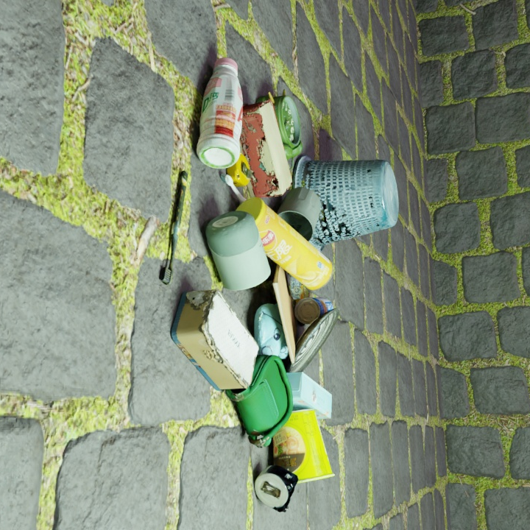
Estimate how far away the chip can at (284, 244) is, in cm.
120.4
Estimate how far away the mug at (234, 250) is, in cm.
108.6
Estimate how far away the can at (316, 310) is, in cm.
138.9
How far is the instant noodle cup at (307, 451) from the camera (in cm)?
121.4
